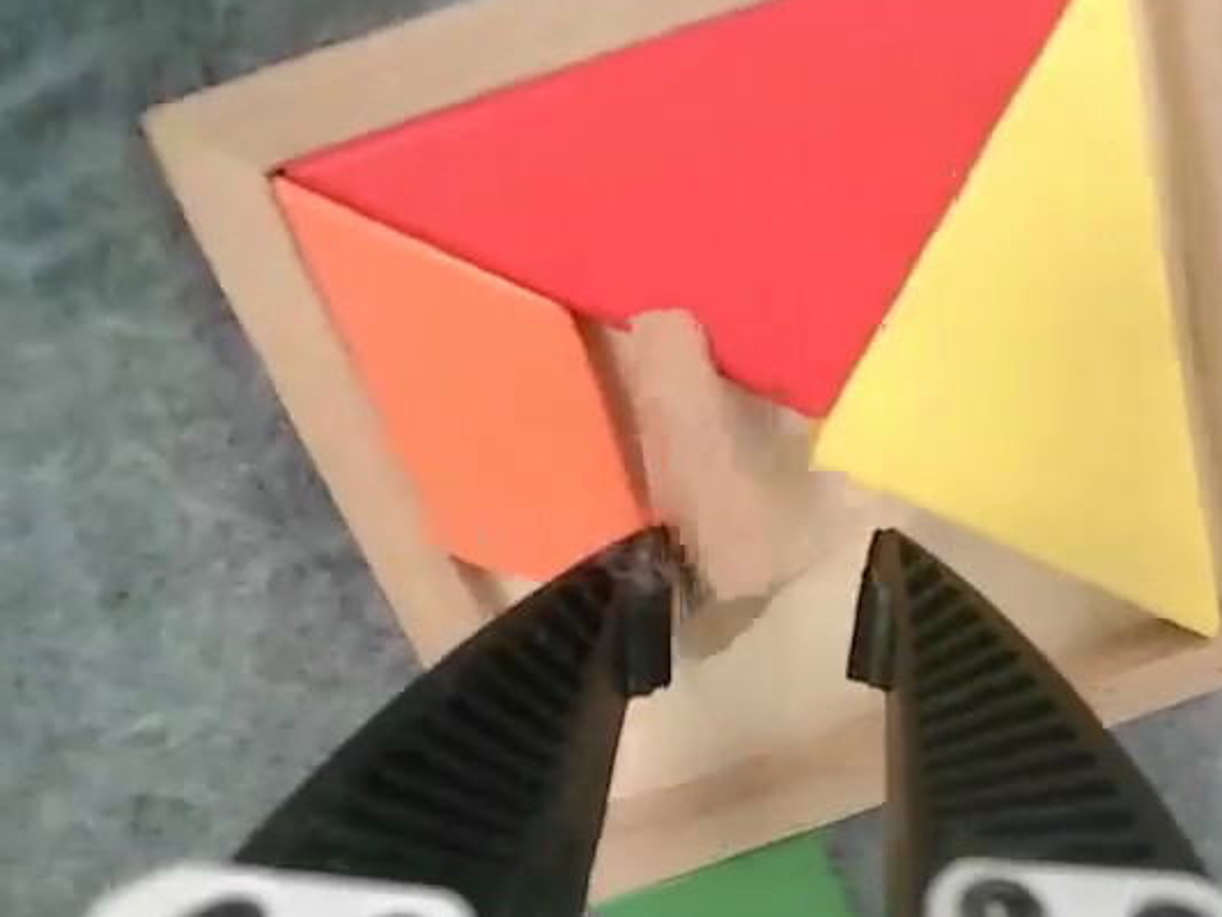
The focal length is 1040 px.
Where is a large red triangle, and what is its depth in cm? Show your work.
Location: (752, 168)
Opposite edges: (705, 23), (833, 399)
Apparent size = √((833 - 705)² + (399 - 23)²) = 397 px
True size ≈ 4.8 cm
Depth = focal length · true size / apparent size = 1040 · 4.8 / 397 = 12.6 cm
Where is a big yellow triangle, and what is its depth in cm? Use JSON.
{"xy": [1014, 398], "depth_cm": 13.9}
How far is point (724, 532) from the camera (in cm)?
12.6
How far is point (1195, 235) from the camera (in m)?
0.136
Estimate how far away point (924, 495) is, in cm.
14.2
